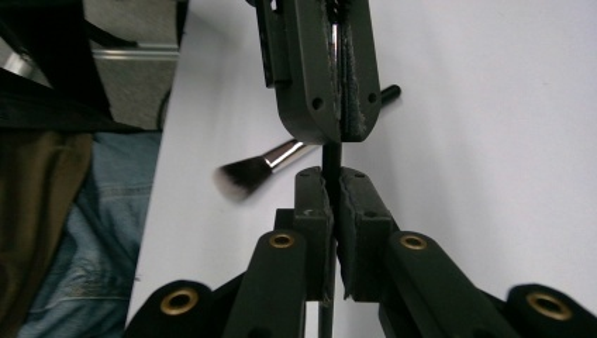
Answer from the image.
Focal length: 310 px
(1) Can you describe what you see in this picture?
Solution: Dark gripper jaws are around a thin dark rod above a white table, where a brush with dark, pale-tipped bristles is lying.
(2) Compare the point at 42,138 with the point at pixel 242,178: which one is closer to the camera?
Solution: The point at pixel 242,178 is closer to the camera.
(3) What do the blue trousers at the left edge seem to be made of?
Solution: Denim
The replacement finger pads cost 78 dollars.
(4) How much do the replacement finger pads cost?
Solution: The replacement finger pads cost 78 dollars.
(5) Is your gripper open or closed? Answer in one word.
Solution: Closed
